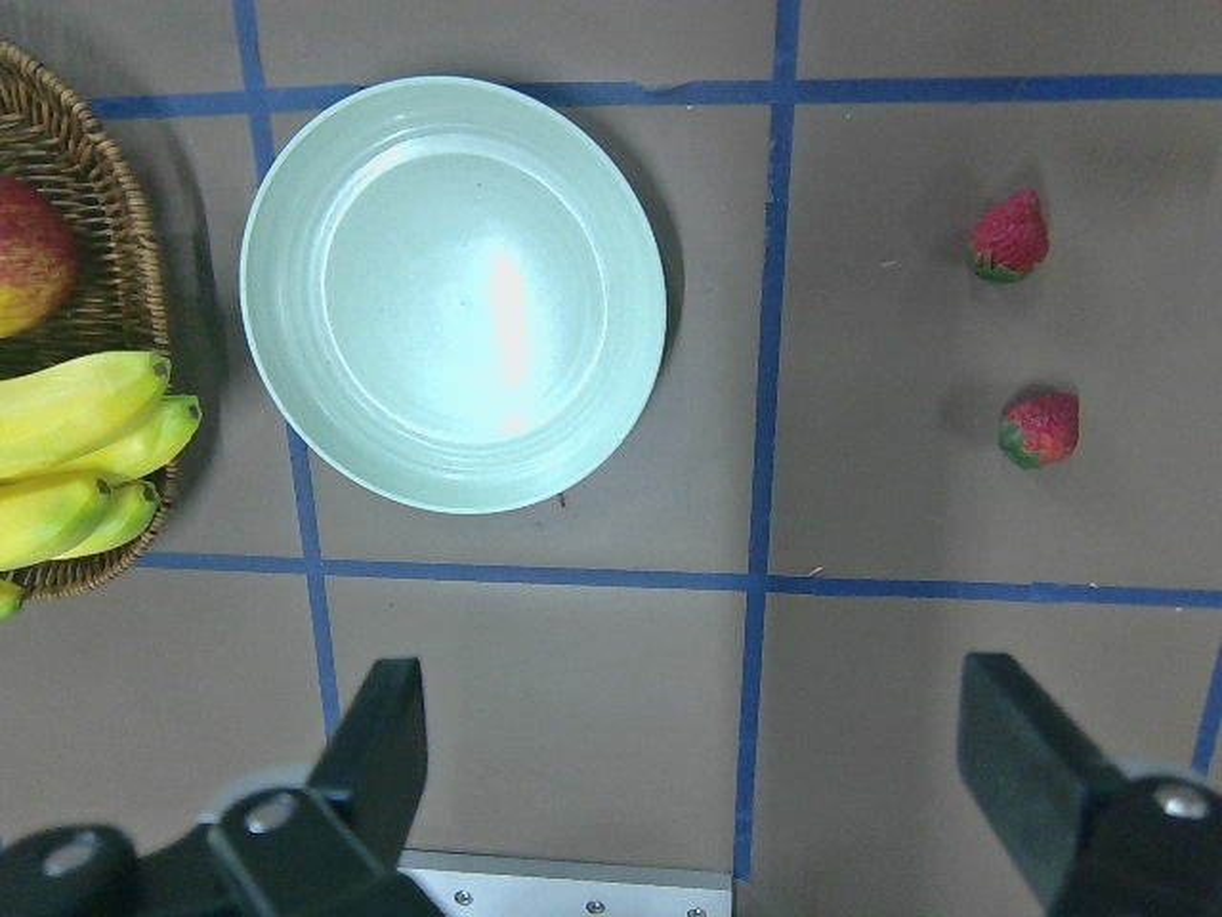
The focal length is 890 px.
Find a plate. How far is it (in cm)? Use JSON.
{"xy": [455, 287], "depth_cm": 41.9}
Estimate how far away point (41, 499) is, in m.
0.377
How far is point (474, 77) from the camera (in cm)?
39.3
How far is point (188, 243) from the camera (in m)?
0.429
